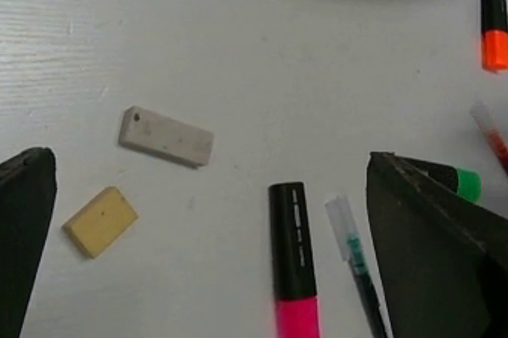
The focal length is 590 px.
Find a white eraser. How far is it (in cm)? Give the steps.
Position in the image: (152, 132)
Endpoints: (161, 156), (171, 119)
Size in the image = √((171 − 161)² + (156 − 119)²) = 38 px
Real size ≈ 2.1 cm
Depth = focal length × real size ÷ size in the image = 590 × 2.1 ÷ 38 = 32.6 cm
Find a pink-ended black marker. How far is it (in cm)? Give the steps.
Position in the image: (295, 286)
Endpoints: (274, 269), (313, 266)
Size in the image = √((313 − 274)² + (269 − 266)²) = 39 px
Real size ≈ 2.5 cm
Depth = focal length × real size ÷ size in the image = 590 × 2.5 ÷ 39 = 37.8 cm
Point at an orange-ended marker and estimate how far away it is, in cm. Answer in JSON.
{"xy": [496, 38], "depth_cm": 53.8}
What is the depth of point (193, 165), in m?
0.354
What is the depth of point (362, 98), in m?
0.445
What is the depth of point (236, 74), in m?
0.381
